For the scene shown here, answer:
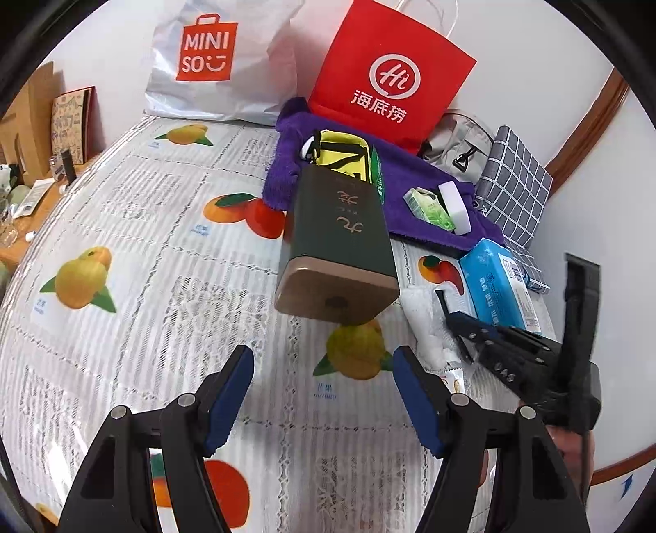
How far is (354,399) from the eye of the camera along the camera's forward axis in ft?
0.58

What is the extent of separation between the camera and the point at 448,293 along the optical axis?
0.912ft

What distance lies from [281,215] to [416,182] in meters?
0.29

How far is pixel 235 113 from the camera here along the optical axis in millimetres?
290

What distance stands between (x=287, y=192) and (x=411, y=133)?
11.98 inches

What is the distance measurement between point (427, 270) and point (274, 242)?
0.19 metres

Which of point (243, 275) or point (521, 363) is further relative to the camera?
point (243, 275)

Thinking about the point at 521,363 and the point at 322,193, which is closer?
the point at 521,363

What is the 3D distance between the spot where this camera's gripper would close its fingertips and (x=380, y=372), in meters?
0.09

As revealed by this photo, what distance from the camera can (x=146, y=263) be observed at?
0.554 feet

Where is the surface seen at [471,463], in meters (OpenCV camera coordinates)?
(0.039, 0.048, 0.046)

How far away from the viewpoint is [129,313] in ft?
0.47

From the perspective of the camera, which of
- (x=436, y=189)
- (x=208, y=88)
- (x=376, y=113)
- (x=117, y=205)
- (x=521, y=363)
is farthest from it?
(x=436, y=189)

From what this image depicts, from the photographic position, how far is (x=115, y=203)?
18.0 centimetres

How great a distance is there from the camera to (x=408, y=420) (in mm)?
182

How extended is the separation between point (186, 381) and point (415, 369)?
14.0 centimetres

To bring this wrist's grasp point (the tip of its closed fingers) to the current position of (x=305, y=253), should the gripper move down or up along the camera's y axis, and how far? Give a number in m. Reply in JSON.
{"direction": "up", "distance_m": 0.054}

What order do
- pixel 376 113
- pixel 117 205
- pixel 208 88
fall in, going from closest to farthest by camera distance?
1. pixel 117 205
2. pixel 208 88
3. pixel 376 113

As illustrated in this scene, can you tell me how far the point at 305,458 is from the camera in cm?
14.2

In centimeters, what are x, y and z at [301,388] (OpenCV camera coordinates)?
(-1.6, 7.4, 16.8)

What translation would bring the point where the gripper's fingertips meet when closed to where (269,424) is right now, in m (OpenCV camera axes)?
(-0.036, 0.058, 0.016)

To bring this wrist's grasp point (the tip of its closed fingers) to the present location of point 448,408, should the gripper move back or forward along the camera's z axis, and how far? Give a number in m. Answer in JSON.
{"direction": "back", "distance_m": 0.060}

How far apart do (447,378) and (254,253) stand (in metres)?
0.22

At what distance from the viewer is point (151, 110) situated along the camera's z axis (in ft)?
0.86

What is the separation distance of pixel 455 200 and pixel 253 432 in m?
0.39

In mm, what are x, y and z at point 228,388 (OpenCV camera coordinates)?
(-36, 39, 84)

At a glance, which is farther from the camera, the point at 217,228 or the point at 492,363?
the point at 217,228
